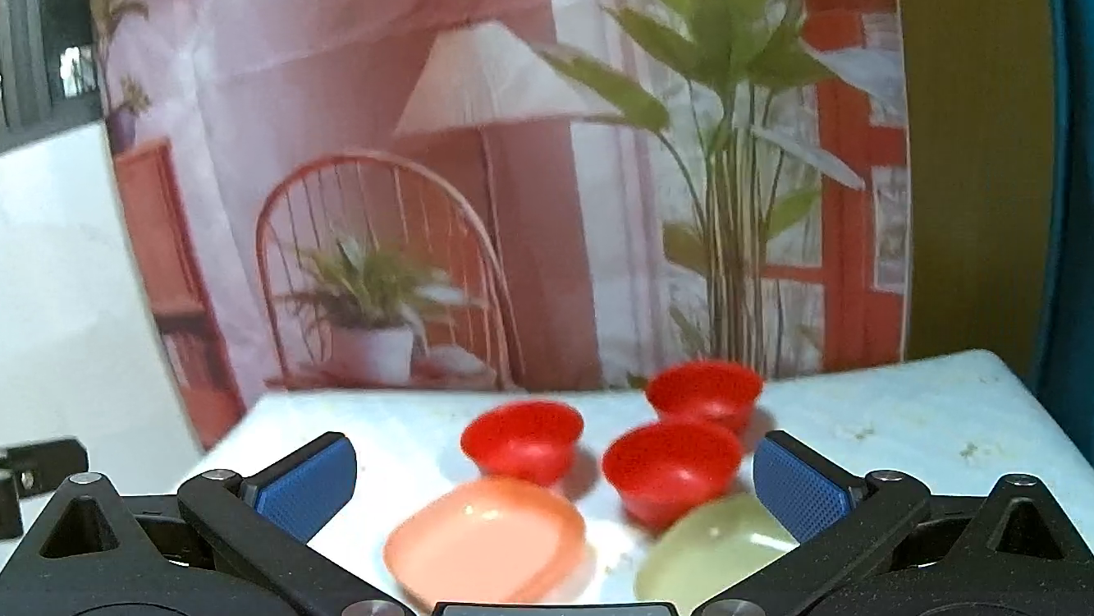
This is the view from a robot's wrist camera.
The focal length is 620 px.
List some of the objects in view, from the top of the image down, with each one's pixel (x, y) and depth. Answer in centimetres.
red bowl: [725, 394]; 61.6 cm
red bowl: [534, 441]; 59.8 cm
red bowl: [660, 472]; 52.6 cm
orange plate: [487, 540]; 49.0 cm

